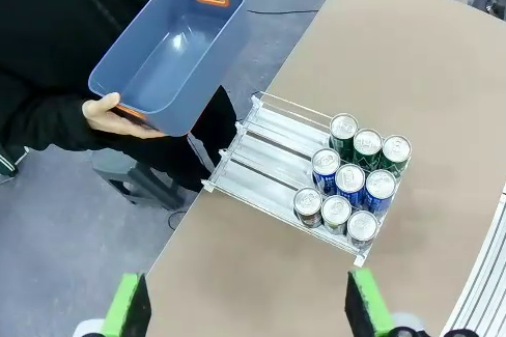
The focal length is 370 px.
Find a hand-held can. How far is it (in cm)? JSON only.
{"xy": [307, 201], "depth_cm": 64.2}
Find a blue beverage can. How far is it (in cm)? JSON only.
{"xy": [382, 183], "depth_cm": 60.1}
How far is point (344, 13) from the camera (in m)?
0.923
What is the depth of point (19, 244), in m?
1.974
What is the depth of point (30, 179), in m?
2.139
